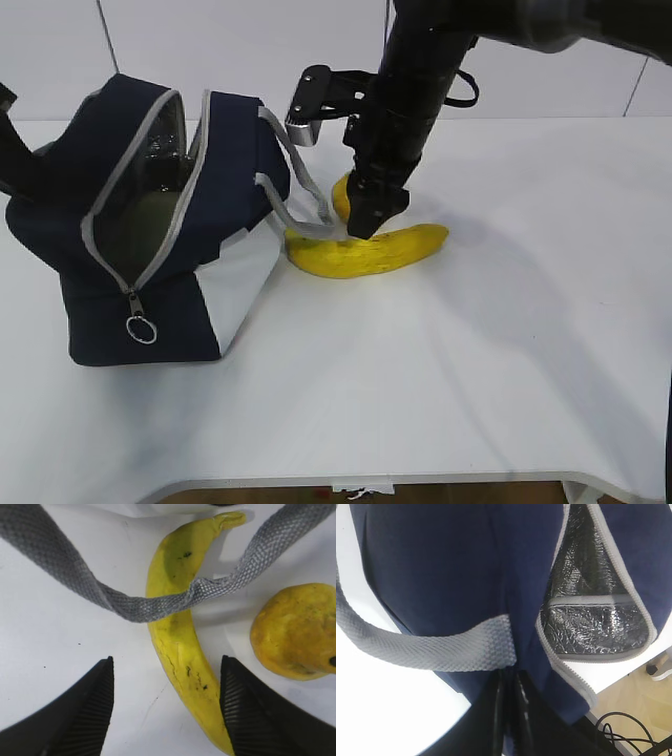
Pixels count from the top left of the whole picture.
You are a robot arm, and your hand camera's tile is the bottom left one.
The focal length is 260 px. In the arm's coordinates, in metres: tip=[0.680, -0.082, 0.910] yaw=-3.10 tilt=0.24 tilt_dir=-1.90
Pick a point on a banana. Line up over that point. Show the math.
Banana: pixel (178, 630)
Going straight down, the gripper lands at: (157, 639)
Offset right in the image: about 0.014 m
Offset up in the image: about 0.007 m
Image right, in the arm's axes = (cos(yaw), sin(yaw)) = (cos(-3.10), sin(-3.10)) = (-0.999, -0.042)
Image up, in the arm's axes = (-sin(yaw), cos(yaw)) = (0.042, -0.999)
Move = offset right * image right + offset up * image up = 0.014 * (-0.999, -0.042) + 0.007 * (0.042, -0.999) = (-0.014, -0.008) m
Target = tip + move = (0.680, -0.082) + (-0.014, -0.008) = (0.666, -0.090) m
Distance to move = sqrt((-0.014)^2 + (-0.008)^2) = 0.016 m
Lined up before the move (within 0.02 m)? 0.016 < 0.02, so yes
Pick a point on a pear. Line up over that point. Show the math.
Pear: pixel (294, 630)
Going straight down, the gripper lands at: (157, 639)
Offset right in the image: about 0.084 m
Offset up in the image: about 0.012 m
Image right, in the arm's axes = (cos(yaw), sin(yaw)) = (cos(-3.10), sin(-3.10)) = (-0.999, -0.042)
Image up, in the arm's axes = (-sin(yaw), cos(yaw)) = (0.042, -0.999)
Move = offset right * image right + offset up * image up = 0.084 * (-0.999, -0.042) + 0.012 * (0.042, -0.999) = (-0.083, -0.016) m
Target = tip + move = (0.680, -0.082) + (-0.083, -0.016) = (0.597, -0.098) m
Distance to move = sqrt((-0.083)^2 + (-0.016)^2) = 0.085 m
Lined up before the move (within 0.02 m)? 0.085 >= 0.02, so no
